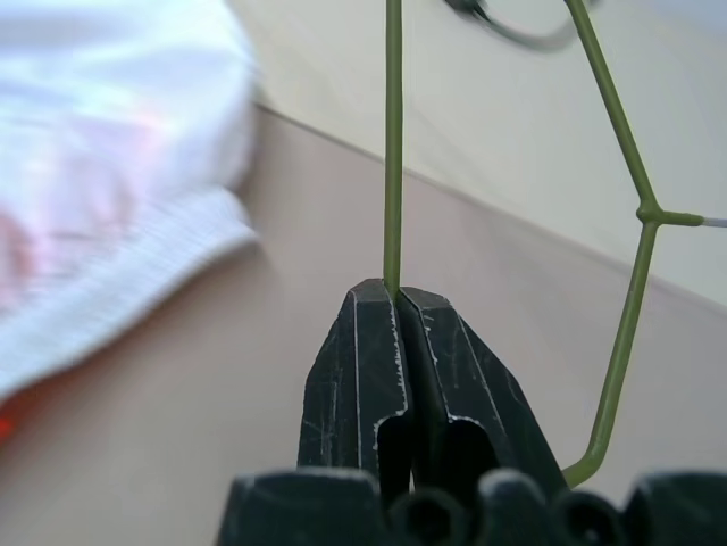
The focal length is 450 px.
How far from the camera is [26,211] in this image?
0.187 metres

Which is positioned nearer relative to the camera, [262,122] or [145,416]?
[145,416]

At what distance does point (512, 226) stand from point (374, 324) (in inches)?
8.53

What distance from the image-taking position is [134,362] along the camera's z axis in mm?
170

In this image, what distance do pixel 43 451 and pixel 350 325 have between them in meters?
0.138

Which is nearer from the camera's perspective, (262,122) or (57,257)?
(57,257)

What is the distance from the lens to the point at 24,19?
0.240 meters

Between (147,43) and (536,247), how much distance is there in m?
0.250

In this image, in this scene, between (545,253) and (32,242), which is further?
(545,253)

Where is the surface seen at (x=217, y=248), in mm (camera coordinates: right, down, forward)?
(-60, -10, 194)

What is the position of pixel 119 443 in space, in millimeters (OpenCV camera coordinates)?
(-83, 60, 156)

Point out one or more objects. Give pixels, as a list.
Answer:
- wire hanger (394, 137)

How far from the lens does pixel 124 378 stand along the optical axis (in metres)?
0.167

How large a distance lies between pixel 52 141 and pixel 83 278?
0.277ft

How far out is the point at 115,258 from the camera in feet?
0.596

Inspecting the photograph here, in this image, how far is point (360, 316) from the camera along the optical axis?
0.074 meters

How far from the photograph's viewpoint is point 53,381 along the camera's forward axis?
0.160 m

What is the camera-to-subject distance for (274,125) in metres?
0.260
